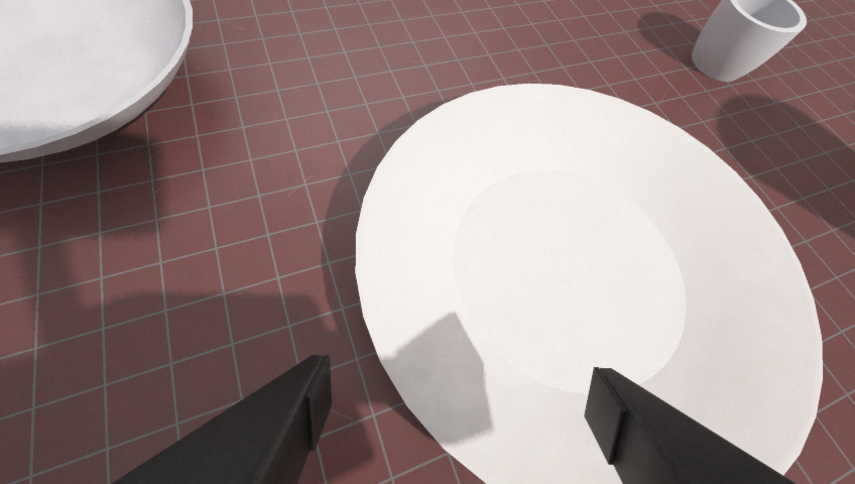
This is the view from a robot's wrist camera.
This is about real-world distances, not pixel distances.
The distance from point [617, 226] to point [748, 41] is 15 cm.
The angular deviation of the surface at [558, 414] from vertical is 67°.
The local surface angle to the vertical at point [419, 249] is 63°.
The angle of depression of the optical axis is 63°.
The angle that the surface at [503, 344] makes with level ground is 0°.
